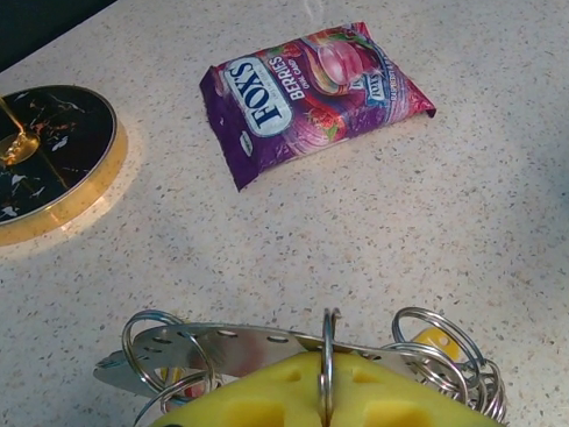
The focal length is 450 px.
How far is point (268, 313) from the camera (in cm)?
27.2
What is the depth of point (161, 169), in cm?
35.0
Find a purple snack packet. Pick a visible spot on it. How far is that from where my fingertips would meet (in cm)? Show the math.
Where the fingertips would meet: pixel (327, 381), depth ≈ 9.3 cm
Purple snack packet: pixel (283, 101), depth ≈ 34.3 cm
Forward = object depth - fingertip depth = 34.3 - 9.3 = 25.0 cm
Right of the fingertips ≈ -3.0 cm
Down from the fingertips ≈ -12.0 cm
Total distance = √(forward² + right² + down²) = √(25.0² + (-3.0)² + (-12.0)²) = 27.9 cm
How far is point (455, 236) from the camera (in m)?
0.295
